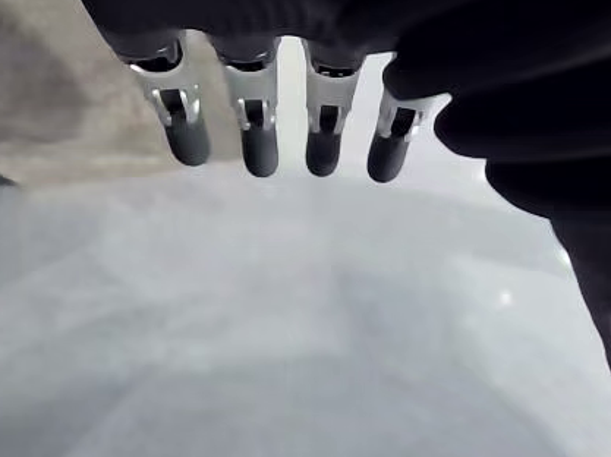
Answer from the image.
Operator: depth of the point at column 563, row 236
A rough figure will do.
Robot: About 7 centimetres.
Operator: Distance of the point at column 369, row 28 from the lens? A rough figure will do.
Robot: About 7 centimetres.
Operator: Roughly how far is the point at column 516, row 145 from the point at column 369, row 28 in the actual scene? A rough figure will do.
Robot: About 3 centimetres.
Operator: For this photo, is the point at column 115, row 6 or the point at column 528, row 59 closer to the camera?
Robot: The point at column 528, row 59.
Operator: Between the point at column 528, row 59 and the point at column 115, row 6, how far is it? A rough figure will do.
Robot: About 7 centimetres.
